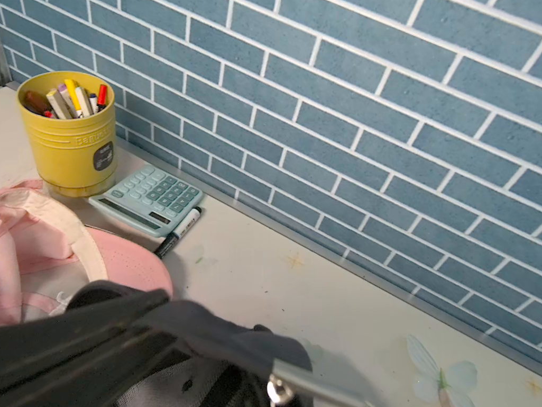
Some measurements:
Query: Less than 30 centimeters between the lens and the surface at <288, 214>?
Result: no
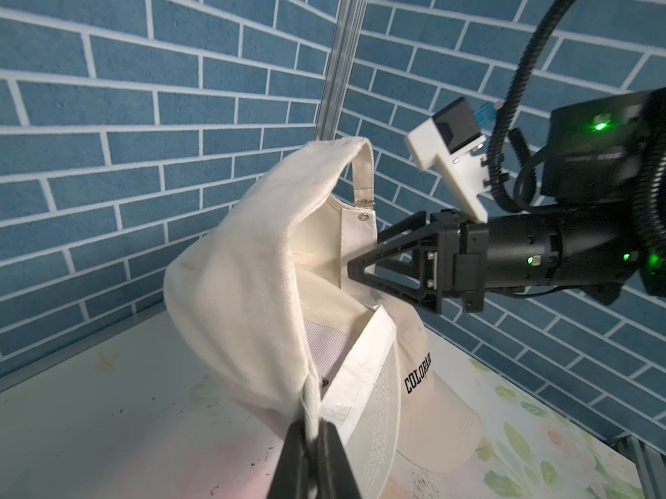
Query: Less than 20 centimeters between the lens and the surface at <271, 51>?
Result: no
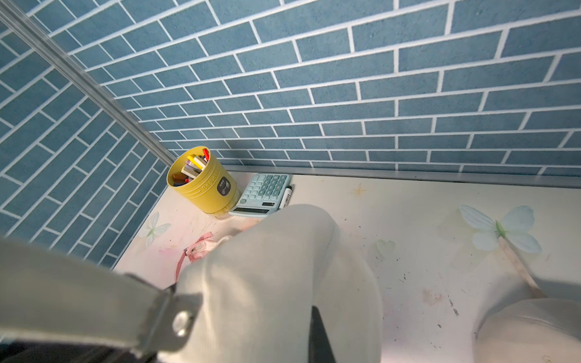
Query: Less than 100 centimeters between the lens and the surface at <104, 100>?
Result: yes
